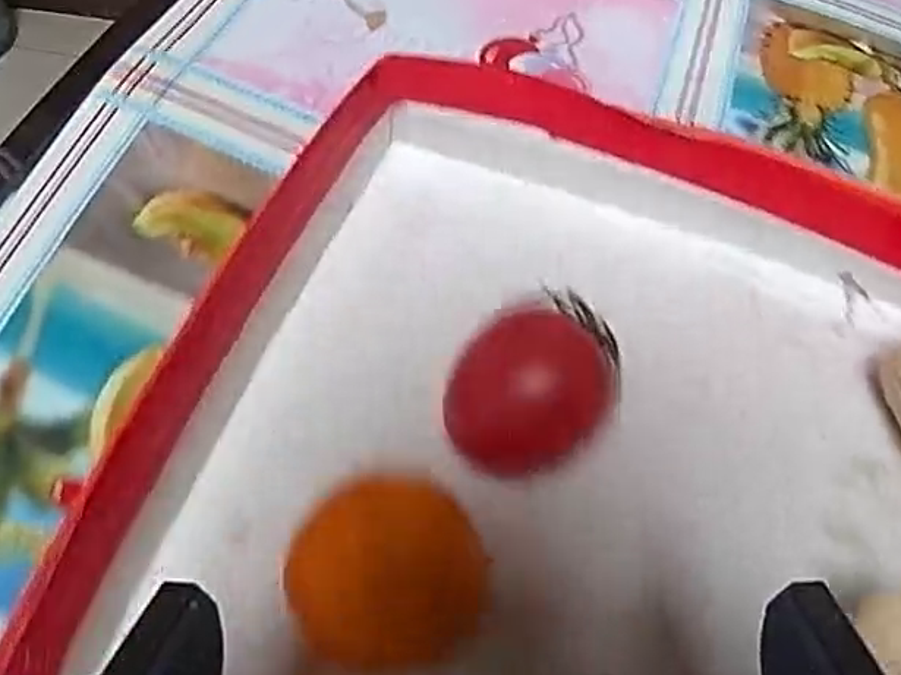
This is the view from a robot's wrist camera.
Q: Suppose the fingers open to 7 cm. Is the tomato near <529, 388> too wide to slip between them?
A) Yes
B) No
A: B
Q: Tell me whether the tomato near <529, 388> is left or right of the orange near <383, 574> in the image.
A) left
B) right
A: B
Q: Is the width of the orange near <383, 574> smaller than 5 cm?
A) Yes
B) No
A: A
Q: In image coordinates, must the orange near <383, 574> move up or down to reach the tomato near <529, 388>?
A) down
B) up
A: B
